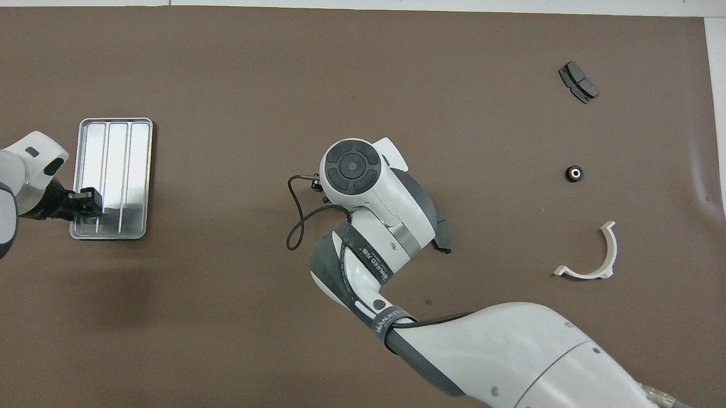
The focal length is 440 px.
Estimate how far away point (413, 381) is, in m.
0.828
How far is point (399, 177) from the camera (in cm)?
57.1
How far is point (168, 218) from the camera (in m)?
0.859
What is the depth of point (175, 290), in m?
0.847
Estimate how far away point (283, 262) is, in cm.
85.7
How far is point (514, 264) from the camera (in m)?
0.859
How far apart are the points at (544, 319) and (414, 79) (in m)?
0.607
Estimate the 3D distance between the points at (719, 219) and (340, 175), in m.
0.828
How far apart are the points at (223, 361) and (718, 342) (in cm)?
95.5
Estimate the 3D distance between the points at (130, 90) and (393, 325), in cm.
73.5
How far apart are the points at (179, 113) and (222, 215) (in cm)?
22.8
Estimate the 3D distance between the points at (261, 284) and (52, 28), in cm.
69.9
